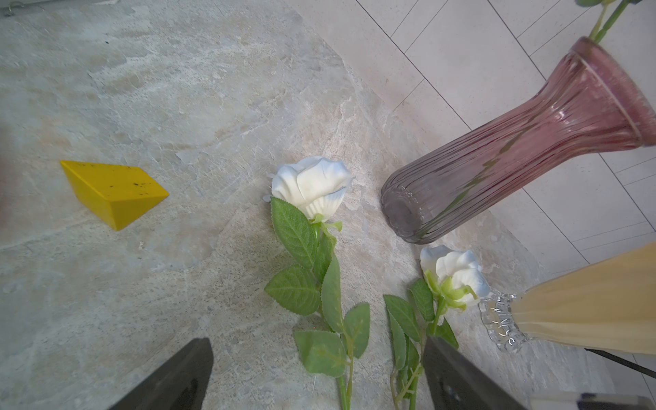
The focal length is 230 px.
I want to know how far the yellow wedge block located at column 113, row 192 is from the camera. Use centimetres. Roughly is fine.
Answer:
13 cm.
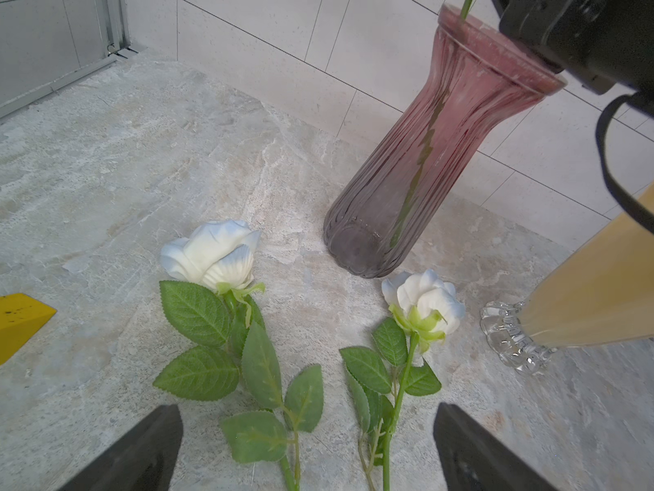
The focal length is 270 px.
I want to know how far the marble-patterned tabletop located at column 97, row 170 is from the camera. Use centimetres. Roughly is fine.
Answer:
26 cm.
